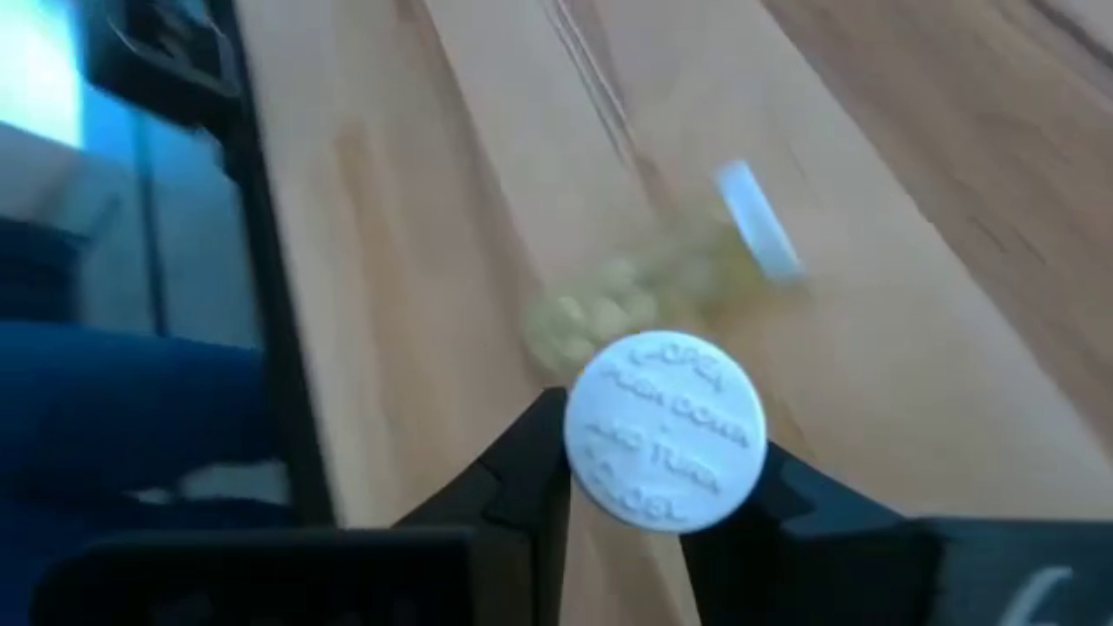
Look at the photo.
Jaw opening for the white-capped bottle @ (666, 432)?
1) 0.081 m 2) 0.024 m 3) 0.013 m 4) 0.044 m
2
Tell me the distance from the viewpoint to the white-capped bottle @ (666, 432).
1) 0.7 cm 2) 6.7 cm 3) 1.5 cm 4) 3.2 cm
2
